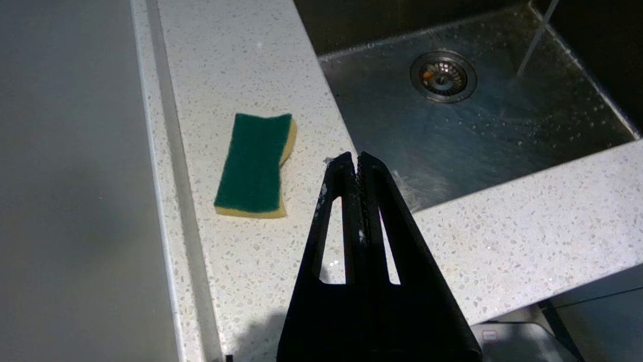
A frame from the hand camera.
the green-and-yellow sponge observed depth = 36.9 cm
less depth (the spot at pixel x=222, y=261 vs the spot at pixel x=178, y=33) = the spot at pixel x=222, y=261
